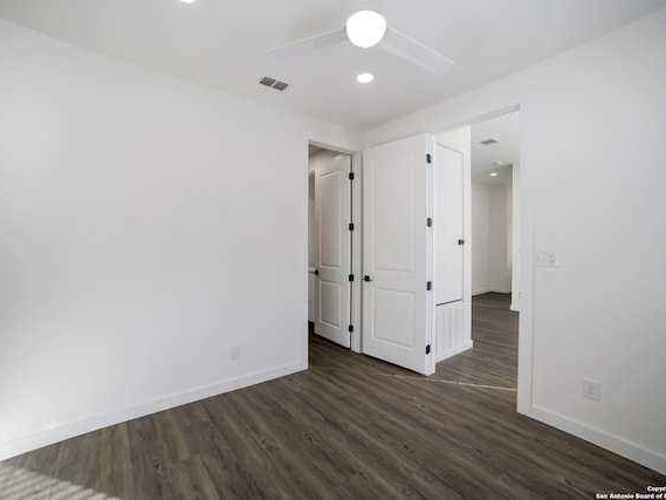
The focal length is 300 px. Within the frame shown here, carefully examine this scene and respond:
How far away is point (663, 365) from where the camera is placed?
1842 millimetres

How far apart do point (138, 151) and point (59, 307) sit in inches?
48.6

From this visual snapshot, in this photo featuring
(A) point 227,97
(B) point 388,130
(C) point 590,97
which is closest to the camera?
(C) point 590,97

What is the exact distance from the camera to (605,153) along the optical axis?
205 centimetres

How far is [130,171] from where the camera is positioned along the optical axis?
2.22 meters

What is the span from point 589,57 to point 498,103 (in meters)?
0.59

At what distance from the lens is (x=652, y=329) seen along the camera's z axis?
1.88 metres

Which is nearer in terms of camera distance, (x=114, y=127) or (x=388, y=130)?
(x=114, y=127)

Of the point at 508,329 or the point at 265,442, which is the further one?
the point at 508,329

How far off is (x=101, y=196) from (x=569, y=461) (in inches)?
139

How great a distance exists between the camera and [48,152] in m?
1.92

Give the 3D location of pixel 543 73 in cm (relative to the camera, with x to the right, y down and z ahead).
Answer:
(157, -132, 232)

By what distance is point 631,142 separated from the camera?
195cm

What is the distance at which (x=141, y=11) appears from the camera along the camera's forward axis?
68.3 inches

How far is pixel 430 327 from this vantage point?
307 cm

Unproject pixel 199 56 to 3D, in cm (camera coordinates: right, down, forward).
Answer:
(-99, -143, 218)

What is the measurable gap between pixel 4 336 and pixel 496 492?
9.80 feet

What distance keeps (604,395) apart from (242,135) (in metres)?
3.40

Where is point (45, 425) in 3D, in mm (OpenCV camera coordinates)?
(-1896, 1154, 1895)

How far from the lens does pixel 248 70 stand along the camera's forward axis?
2.36 m

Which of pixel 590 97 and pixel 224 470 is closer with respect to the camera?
pixel 224 470

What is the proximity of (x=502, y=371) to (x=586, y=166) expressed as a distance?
6.95 feet

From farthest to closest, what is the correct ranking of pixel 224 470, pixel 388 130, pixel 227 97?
pixel 388 130, pixel 227 97, pixel 224 470
